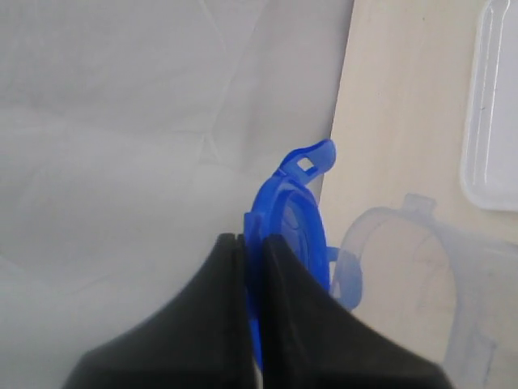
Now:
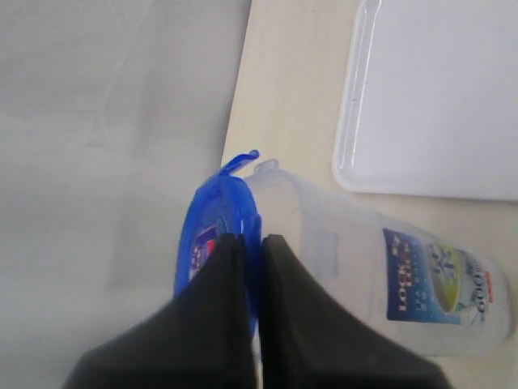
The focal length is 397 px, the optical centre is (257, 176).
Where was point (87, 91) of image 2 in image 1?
[198, 113]
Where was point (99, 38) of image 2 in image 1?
[208, 62]
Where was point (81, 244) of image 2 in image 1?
[191, 257]
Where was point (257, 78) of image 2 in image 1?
[361, 90]
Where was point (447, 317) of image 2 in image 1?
out of view
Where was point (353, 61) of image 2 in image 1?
[479, 67]
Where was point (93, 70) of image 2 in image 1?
[203, 93]
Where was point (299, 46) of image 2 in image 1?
[410, 55]
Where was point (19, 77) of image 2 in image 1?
[140, 102]
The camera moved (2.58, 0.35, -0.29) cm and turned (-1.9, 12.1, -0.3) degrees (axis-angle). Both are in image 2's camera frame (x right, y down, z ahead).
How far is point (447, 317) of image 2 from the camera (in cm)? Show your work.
In image 1: out of view, so can't triangulate
Estimated depth ≈ 19.5 cm
